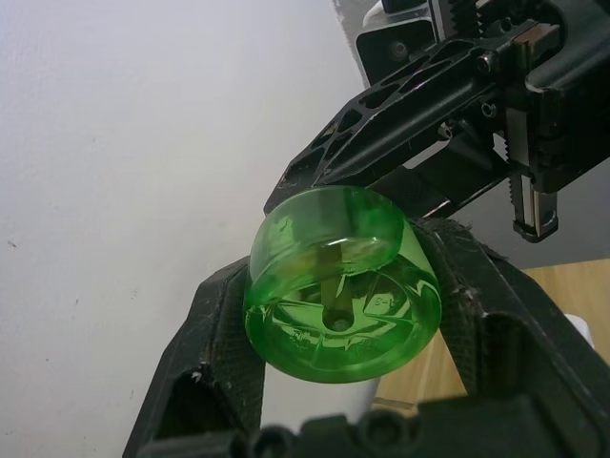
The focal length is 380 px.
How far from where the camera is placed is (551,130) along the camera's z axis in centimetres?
9.8

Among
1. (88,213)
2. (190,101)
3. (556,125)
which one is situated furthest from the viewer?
(190,101)

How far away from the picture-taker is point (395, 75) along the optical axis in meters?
0.109

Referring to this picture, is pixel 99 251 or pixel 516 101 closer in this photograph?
pixel 516 101

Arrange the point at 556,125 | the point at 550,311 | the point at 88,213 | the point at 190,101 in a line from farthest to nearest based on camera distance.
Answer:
the point at 190,101 → the point at 88,213 → the point at 556,125 → the point at 550,311

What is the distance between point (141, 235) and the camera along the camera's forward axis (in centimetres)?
28.6

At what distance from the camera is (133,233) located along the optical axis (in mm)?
280

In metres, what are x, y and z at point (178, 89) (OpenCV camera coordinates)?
(-0.114, -0.124, 0.335)

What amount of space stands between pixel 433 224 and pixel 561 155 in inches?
1.90

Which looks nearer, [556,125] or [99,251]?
[556,125]

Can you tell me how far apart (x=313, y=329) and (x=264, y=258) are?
0.81 inches

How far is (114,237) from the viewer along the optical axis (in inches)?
10.46

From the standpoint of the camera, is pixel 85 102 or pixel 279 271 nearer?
pixel 279 271

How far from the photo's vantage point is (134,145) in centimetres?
29.0

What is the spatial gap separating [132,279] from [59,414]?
9.3 centimetres

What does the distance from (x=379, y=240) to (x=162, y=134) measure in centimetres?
28.5

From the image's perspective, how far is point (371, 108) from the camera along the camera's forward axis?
0.105 meters

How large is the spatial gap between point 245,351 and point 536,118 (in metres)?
0.092

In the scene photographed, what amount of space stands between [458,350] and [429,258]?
0.020 m

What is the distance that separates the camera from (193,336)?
7.0cm

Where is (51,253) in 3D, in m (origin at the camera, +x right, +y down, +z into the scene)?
(-0.156, 0.015, 0.228)

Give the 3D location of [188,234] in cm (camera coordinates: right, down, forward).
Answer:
(-10.3, 0.5, 32.8)

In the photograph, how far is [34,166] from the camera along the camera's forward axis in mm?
230
